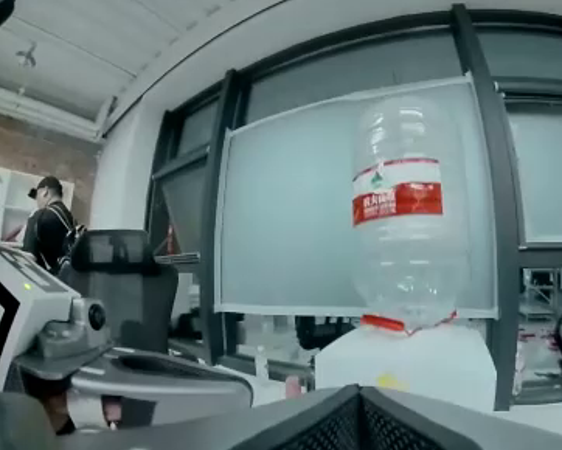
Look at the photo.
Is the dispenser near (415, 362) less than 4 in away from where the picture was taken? No
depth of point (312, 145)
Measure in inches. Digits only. 52.4
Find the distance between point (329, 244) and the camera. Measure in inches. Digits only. 45.8
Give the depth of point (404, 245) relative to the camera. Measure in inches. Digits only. 13.2
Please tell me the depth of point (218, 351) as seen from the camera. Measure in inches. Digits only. 58.1
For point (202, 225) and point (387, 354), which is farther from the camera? point (202, 225)
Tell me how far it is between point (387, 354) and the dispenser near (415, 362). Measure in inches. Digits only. 1.9
